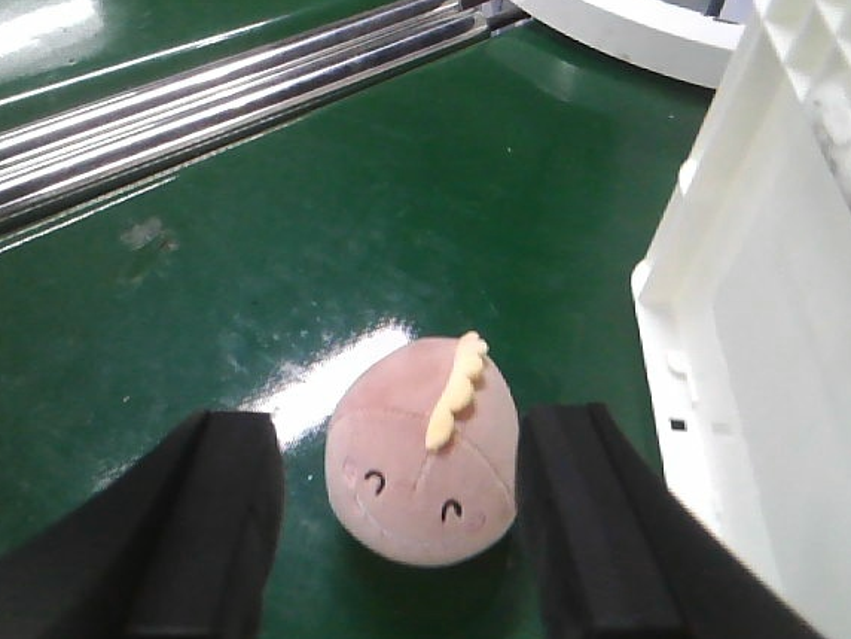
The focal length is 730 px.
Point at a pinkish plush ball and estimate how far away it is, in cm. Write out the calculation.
Pixel: (423, 431)
Opposite edges: (421, 340), (421, 565)
Apparent size = 565 - 340 = 225 px
True size: about 8.6 cm
Depth = focal length * true size / apparent size = 730 * 8.6 / 225 = 27.9 cm
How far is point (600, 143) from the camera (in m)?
0.494
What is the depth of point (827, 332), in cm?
25.6
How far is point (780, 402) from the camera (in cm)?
29.6
